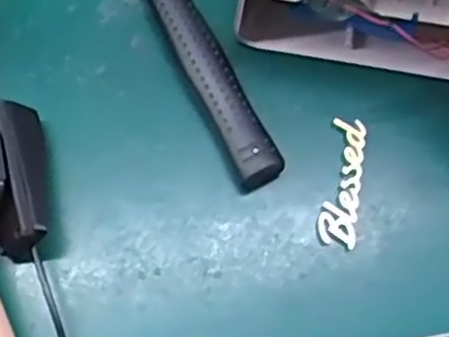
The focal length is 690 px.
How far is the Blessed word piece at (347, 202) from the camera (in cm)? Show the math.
Edges: (343, 119), (330, 245)
Actual size ≈ 6.4 cm
Size in pixels = sqrt((343 - 330)^2 + (245 - 119)^2) = 127 px
Distance from the camera = focal length * actual size / size in pixels = 690 * 6.4 / 127 = 34.8 cm
